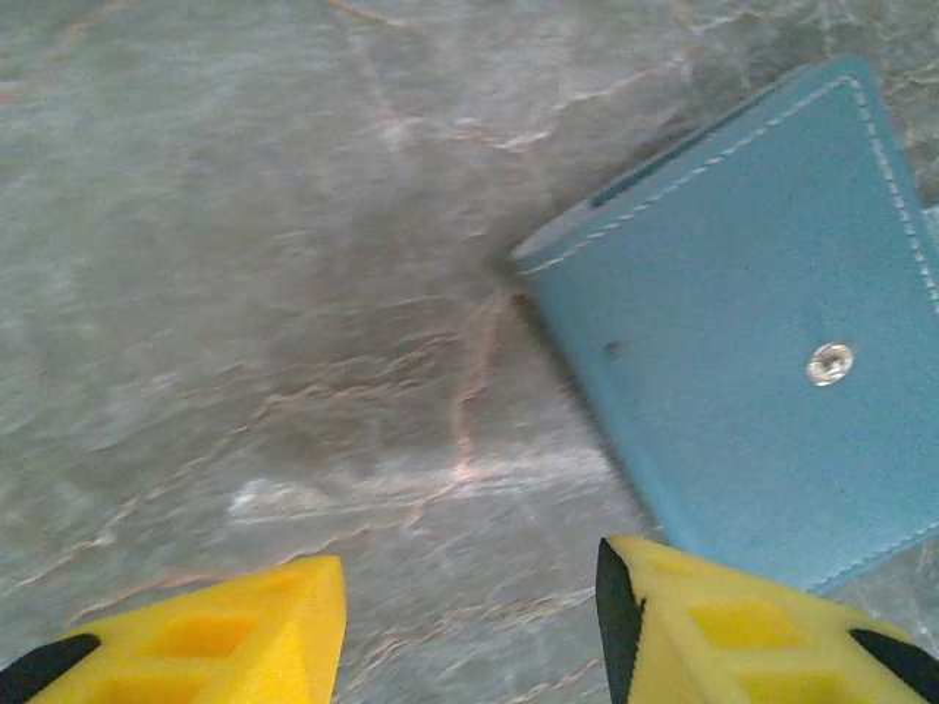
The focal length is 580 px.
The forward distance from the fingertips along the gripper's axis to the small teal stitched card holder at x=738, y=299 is 3.5 centimetres.
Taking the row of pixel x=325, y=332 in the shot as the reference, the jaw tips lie below it.
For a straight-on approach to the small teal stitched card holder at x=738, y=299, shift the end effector 5.1 centimetres right and 3.3 centimetres up.
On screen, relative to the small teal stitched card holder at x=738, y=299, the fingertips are lower.
